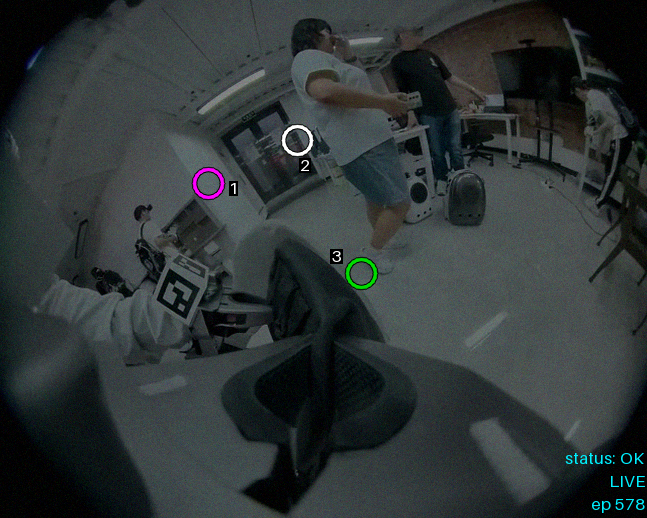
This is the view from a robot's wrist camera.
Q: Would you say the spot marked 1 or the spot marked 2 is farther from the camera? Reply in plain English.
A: Of the spot marked 1 and the spot marked 2, the camera is farther from the spot marked 2.
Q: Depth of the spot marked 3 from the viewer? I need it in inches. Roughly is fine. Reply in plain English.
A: In this image, the depth of the spot marked 3 is roughly 46 inches.
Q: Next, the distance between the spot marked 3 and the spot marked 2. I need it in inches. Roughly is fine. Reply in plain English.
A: The distance of the spot marked 3 from the spot marked 2 is about 162 inches.
